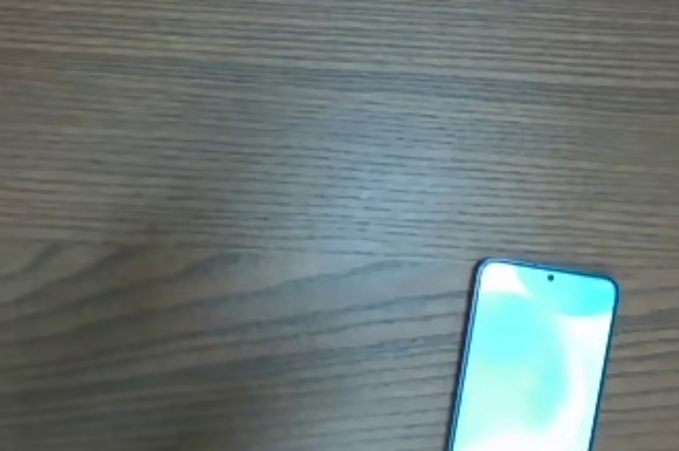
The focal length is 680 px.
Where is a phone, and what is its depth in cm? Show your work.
Pixel: (544, 307)
Opposite edges: (453, 405), (594, 429)
Size in the image = sqrt((594 - 453)^2 + (429 - 405)^2) = 143 px
Real size ≈ 7.5 cm
Distance = focal length * real size / size in the image = 680 * 7.5 / 143 = 35.7 cm
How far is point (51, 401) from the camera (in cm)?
33.3
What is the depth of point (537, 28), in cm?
33.8
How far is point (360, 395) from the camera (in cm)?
34.7
